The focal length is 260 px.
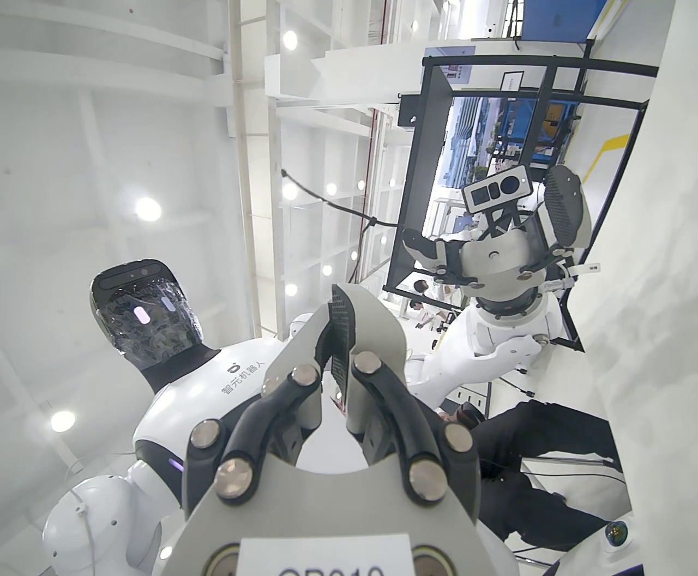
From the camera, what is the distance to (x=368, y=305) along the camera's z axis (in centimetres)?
10.3

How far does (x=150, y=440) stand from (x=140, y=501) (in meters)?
0.074

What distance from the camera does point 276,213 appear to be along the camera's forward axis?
3.273m

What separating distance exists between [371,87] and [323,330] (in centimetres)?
374.2

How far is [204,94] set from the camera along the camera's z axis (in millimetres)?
2696

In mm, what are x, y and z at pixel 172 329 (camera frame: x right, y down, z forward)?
(-317, 73, 501)

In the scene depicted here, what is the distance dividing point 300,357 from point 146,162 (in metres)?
3.284

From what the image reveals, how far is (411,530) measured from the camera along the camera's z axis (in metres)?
0.052

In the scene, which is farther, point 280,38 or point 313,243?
point 313,243

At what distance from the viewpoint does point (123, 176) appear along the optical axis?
2.362 meters

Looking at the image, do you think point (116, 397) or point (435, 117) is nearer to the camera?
point (435, 117)

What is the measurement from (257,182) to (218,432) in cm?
348.3

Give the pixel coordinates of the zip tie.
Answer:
(327, 203)

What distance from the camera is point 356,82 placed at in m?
2.970

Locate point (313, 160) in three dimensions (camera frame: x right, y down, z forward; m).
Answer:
(-0.374, -1.877, 3.760)

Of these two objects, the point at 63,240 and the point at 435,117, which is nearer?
the point at 435,117

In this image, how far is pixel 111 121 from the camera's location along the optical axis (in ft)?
7.056

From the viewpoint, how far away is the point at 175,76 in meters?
2.420
